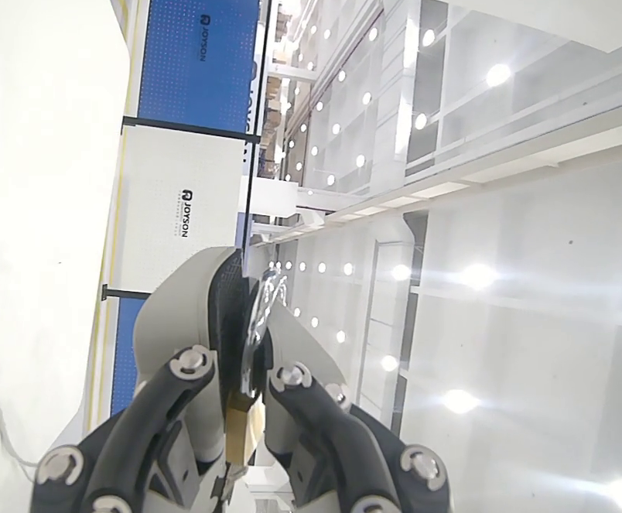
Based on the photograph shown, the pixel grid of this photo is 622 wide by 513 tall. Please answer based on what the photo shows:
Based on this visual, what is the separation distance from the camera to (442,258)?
686.1 centimetres

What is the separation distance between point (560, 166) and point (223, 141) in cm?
463.3

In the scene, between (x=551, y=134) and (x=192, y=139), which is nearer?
(x=192, y=139)

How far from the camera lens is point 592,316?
5.013 m

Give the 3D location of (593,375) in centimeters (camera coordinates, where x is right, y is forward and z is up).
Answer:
(352.6, 492.9, -149.1)

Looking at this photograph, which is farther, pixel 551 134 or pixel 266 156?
pixel 266 156

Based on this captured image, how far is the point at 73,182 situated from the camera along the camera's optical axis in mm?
395

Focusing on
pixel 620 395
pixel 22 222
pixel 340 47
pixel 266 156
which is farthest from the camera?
pixel 266 156

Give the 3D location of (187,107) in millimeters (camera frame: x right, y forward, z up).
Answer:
(-987, 2934, 1207)

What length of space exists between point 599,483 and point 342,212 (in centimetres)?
572.2

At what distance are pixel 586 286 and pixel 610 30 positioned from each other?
296.7 centimetres

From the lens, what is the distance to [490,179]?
20.290ft

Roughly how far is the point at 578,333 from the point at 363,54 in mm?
6084

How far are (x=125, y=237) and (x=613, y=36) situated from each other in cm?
457.3

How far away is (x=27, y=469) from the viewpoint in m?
0.362

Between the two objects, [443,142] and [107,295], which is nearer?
[107,295]

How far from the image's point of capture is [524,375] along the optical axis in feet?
18.297

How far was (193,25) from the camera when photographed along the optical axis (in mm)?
2892

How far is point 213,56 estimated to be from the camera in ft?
9.684

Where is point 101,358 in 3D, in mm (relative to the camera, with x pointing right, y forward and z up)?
(-1802, 2907, -880)

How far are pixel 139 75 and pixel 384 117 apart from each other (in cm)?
528.9

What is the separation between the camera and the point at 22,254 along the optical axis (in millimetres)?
296

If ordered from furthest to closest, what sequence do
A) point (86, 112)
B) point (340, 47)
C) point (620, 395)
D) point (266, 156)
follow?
point (266, 156) → point (340, 47) → point (620, 395) → point (86, 112)
